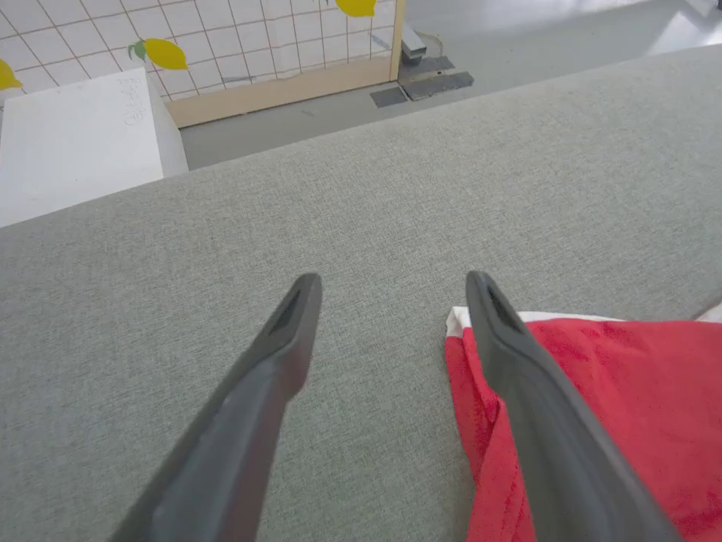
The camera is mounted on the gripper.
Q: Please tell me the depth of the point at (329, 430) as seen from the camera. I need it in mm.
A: 176
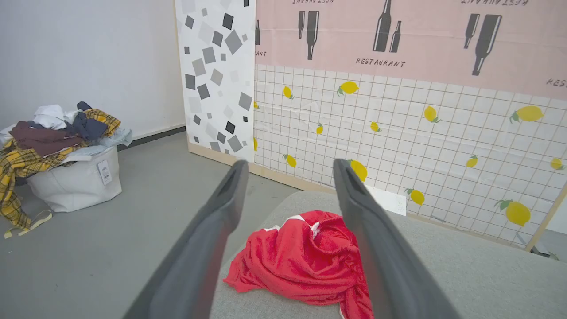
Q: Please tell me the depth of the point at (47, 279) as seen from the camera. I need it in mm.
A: 660
